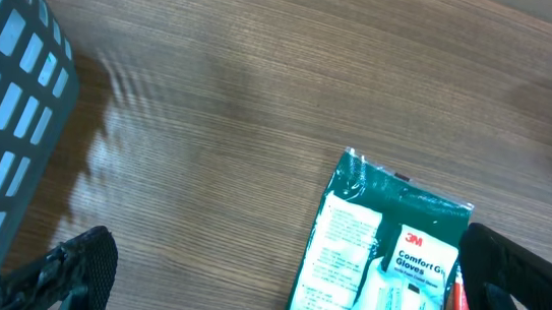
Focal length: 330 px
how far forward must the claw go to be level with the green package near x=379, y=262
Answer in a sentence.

Depth-wise, along the approach, the green package near x=379, y=262 lies in front of the fingers by 13.1 centimetres.

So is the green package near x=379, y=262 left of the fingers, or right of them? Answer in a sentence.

Measured against the claw, the green package near x=379, y=262 lies right.

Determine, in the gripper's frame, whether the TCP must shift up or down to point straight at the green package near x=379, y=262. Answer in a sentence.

In the tool frame, the vertical direction toward the green package near x=379, y=262 is down.

